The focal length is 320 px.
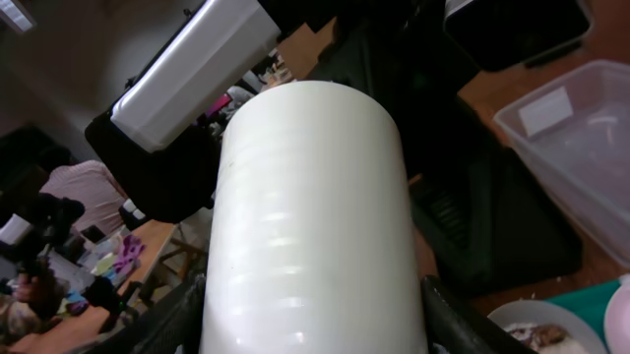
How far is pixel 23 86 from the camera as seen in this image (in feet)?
11.744

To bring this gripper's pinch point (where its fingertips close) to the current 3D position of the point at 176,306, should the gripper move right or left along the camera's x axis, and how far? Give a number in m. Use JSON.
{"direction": "left", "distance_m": 0.031}

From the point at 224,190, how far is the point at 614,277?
509 millimetres

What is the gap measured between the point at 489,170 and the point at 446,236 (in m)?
0.039

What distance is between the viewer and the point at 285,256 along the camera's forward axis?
0.072 m

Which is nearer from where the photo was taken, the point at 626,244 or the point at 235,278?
the point at 235,278

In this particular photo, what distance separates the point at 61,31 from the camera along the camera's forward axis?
346.0cm

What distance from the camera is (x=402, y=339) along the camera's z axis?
70mm

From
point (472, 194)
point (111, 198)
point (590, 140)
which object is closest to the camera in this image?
point (472, 194)

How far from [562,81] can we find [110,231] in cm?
209.6

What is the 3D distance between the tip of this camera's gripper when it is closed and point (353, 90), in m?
0.062

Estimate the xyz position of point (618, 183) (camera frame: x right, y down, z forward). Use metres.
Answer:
(0.453, 0.011, 0.468)

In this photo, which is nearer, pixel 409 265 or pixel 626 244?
pixel 409 265

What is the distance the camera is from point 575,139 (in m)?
0.571

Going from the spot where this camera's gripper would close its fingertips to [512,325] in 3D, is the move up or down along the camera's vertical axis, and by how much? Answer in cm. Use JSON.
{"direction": "down", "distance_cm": 15.1}

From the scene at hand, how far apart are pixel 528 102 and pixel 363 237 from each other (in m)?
0.650

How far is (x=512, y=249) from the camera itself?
0.483 metres

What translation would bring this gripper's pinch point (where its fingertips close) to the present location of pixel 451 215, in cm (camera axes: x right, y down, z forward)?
(7.2, -1.4, 6.9)

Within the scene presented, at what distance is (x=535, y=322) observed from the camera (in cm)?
37.8

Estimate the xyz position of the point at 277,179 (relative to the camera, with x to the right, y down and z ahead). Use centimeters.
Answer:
(-0.9, 0.1, 8.2)

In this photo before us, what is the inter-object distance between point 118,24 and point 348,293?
4.443 meters

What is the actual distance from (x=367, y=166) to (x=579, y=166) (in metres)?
0.615

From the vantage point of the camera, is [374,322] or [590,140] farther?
[590,140]

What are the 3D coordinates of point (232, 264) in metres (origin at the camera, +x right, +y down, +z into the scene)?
(-0.019, 0.021, 0.077)

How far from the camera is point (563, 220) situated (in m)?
0.468

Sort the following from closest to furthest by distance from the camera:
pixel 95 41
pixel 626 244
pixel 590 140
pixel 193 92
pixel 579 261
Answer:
pixel 193 92
pixel 626 244
pixel 579 261
pixel 590 140
pixel 95 41

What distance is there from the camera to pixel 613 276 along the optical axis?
38.9cm
